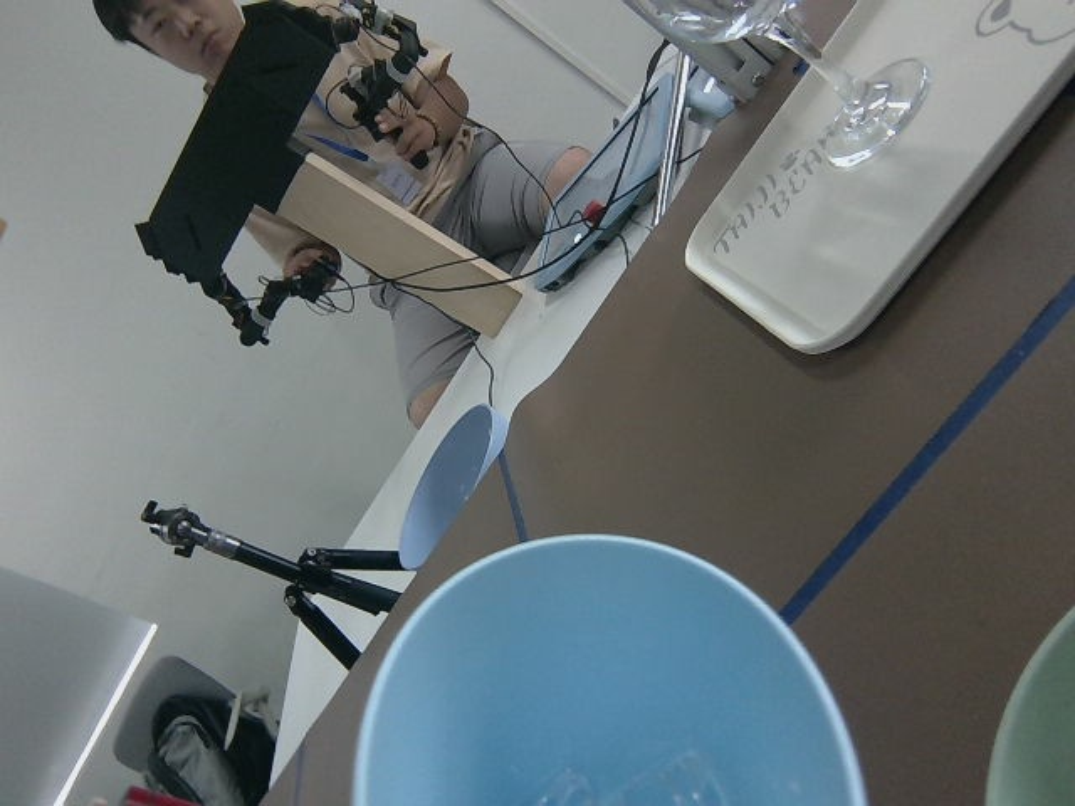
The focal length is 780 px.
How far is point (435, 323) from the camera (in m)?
1.552
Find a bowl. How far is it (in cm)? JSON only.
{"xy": [580, 667], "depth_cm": 18.6}
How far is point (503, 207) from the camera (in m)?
1.482
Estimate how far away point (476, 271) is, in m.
1.246
